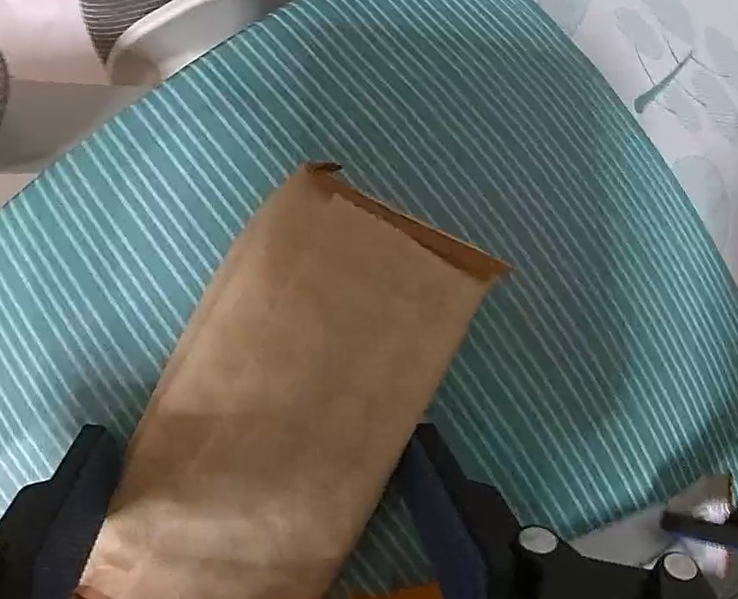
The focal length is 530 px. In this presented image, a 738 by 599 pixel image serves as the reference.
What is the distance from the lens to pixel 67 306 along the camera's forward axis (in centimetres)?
10.3

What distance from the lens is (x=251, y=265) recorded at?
108mm

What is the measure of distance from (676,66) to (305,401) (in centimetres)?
16.7

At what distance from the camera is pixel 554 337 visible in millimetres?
125

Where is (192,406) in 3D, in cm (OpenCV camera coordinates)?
(-3.5, 2.2, 10.1)

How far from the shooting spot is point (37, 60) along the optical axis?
286mm

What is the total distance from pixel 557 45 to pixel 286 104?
0.085 meters

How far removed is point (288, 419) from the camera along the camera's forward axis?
0.104 m

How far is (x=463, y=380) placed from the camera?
118 mm

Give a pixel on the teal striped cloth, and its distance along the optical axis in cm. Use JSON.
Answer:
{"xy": [555, 202], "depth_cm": 13.0}

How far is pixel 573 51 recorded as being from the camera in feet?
0.458

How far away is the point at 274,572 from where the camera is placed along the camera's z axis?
0.098m

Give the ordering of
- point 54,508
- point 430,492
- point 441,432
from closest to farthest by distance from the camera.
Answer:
1. point 54,508
2. point 430,492
3. point 441,432

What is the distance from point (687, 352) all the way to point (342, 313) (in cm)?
10.4

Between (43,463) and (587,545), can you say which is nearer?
(43,463)

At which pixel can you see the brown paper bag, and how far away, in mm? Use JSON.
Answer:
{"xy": [298, 407], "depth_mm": 104}

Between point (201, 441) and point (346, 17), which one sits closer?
point (201, 441)

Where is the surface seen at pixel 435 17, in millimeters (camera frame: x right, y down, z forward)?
(22, -77, 131)

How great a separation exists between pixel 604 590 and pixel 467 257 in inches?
2.95
